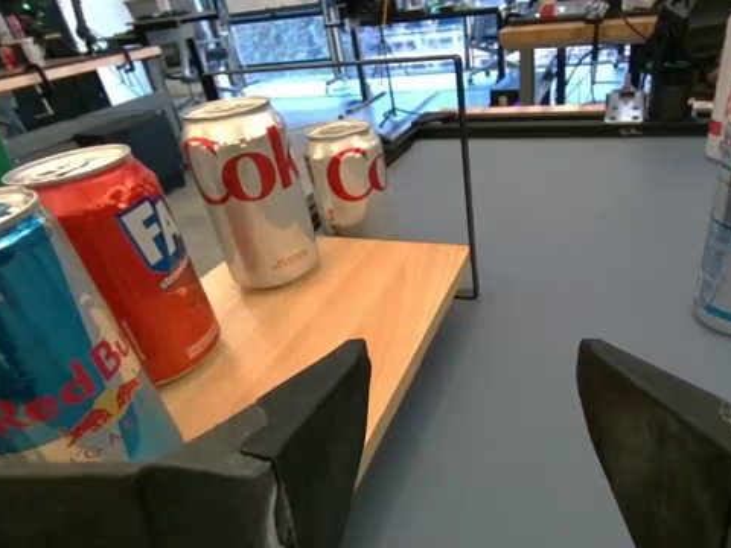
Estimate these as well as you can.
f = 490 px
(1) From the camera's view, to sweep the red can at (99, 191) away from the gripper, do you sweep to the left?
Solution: yes
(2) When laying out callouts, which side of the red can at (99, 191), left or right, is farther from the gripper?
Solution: left
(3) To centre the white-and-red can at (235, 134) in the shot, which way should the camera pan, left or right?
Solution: left
